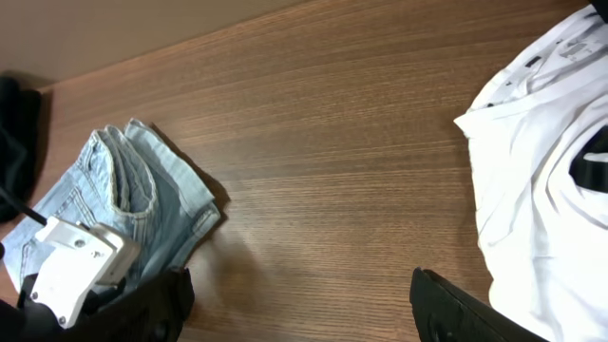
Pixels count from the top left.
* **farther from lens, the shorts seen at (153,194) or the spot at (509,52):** the shorts seen at (153,194)
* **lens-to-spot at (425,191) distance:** 27.1 centimeters
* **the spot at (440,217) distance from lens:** 26.0 centimeters
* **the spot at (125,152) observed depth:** 38.0 centimeters
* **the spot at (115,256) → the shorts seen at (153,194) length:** 11.2 centimeters
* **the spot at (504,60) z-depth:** 27.8 centimeters
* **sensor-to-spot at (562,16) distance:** 27.0 centimeters
